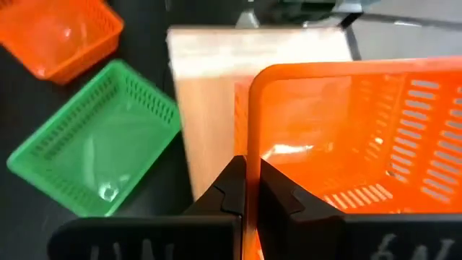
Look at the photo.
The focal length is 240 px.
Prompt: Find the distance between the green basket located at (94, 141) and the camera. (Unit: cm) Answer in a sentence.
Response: In camera coordinates, the green basket located at (94, 141) has a depth of 29.8 cm.

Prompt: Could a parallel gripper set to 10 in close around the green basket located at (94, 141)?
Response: Yes.

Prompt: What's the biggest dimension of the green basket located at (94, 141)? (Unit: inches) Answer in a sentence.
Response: The longest measurement of the green basket located at (94, 141) is around 6.2 in.

